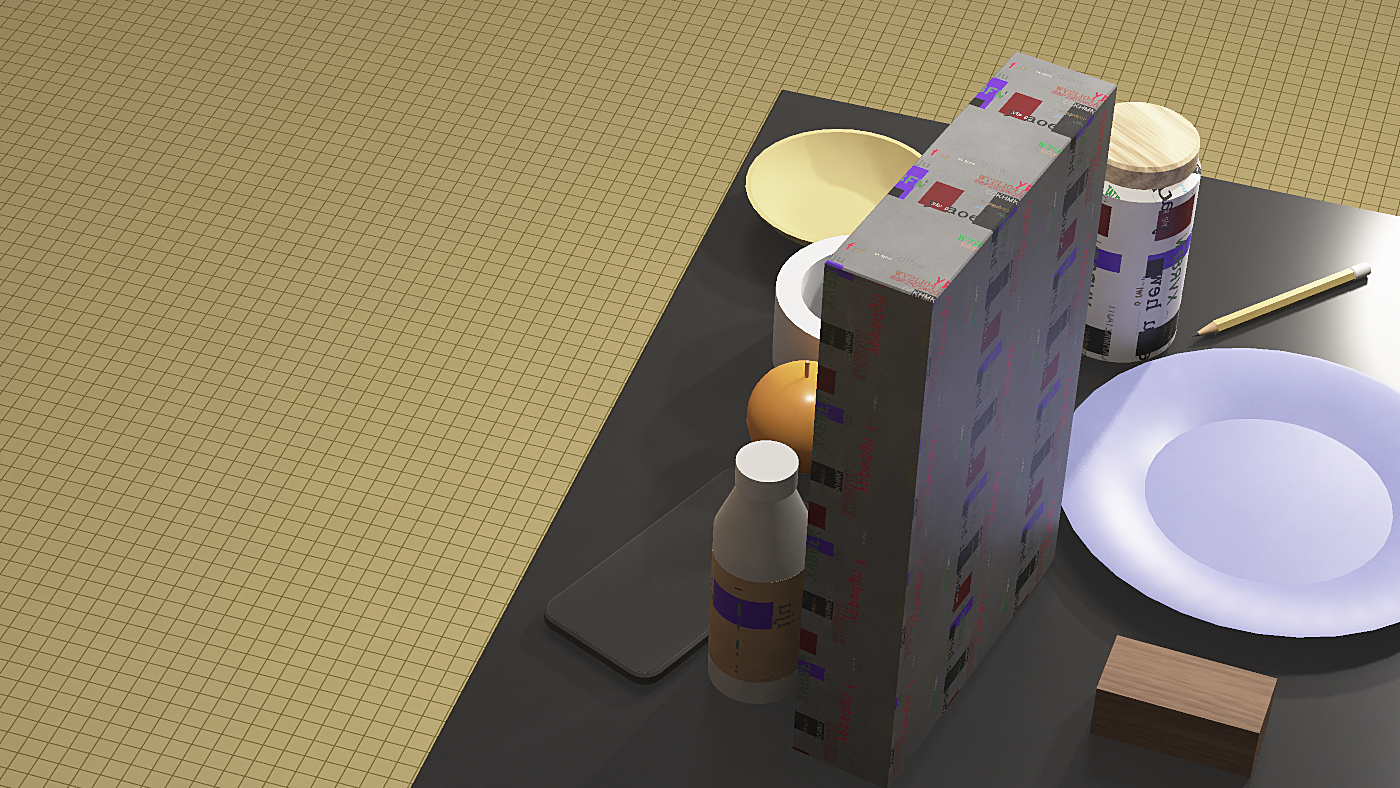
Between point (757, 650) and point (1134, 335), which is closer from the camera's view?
point (757, 650)

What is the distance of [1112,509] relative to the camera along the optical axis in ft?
5.62

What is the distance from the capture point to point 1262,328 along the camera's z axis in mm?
1850

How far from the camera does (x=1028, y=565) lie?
65.17 inches

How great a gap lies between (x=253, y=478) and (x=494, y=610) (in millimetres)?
275

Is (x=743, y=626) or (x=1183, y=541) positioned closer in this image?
(x=743, y=626)

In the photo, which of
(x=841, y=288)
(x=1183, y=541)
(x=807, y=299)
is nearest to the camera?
(x=841, y=288)

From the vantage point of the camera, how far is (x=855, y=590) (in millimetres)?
1500

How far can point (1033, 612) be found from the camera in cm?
166.7

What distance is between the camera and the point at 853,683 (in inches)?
60.54

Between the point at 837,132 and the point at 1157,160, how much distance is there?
0.27 meters

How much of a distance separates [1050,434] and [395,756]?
114.3 cm

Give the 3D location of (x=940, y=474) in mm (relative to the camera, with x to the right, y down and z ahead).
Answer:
(109, 36, 1468)

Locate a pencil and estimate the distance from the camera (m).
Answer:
(1286, 299), 1.860 m

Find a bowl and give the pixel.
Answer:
[825, 181]

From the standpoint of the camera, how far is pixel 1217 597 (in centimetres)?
166.3

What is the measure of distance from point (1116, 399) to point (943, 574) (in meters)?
0.29

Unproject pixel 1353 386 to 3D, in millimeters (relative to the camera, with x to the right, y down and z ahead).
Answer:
(362, -4, 1793)

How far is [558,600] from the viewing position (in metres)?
1.65
